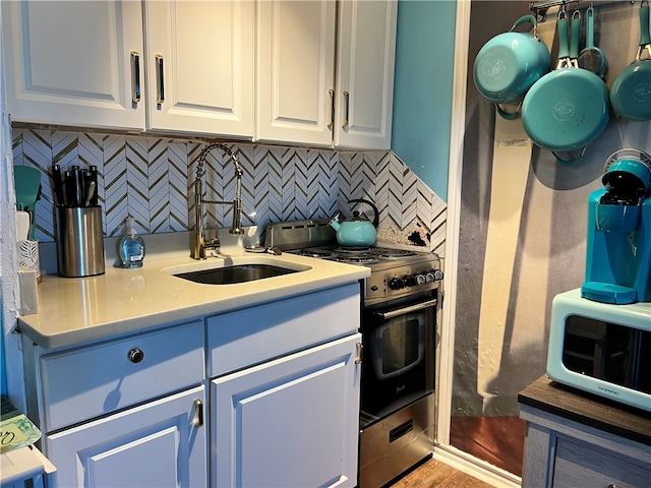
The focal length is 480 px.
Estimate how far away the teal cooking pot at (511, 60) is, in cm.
176.8
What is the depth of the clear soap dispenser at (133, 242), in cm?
174.3
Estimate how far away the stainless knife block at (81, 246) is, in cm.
157.2
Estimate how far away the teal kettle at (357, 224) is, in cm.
225.4
